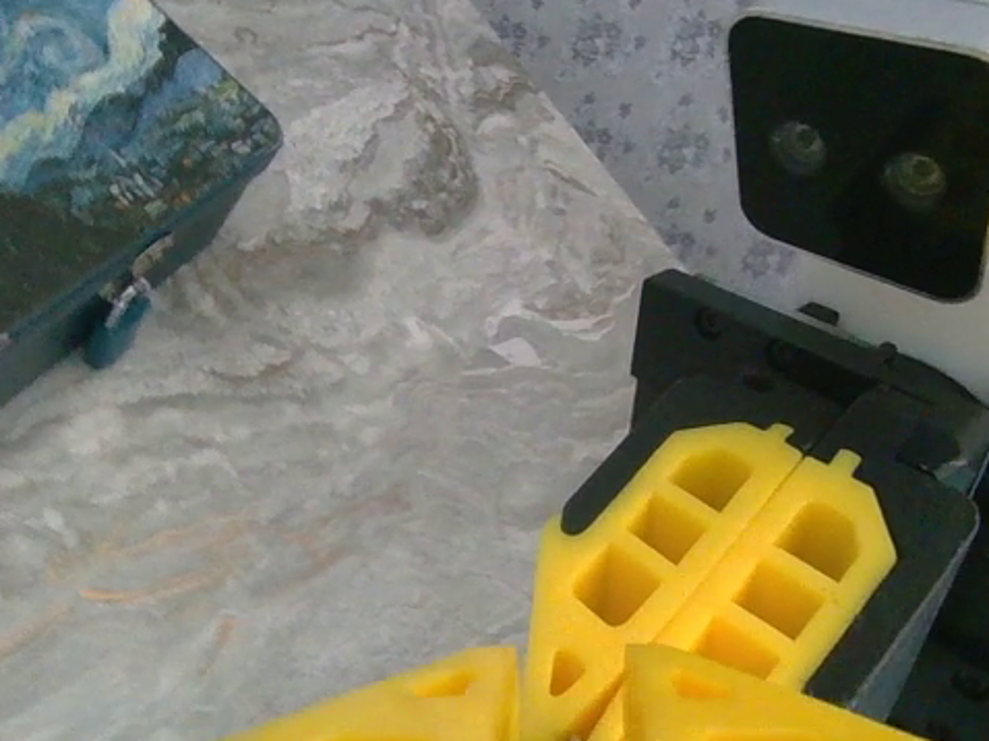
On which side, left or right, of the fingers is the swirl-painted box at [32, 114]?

left

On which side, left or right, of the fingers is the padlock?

left

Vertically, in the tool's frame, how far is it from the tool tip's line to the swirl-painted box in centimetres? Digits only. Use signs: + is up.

3.8

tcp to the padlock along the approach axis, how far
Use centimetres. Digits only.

20.5

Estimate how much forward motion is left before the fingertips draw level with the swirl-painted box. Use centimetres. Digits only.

20.4

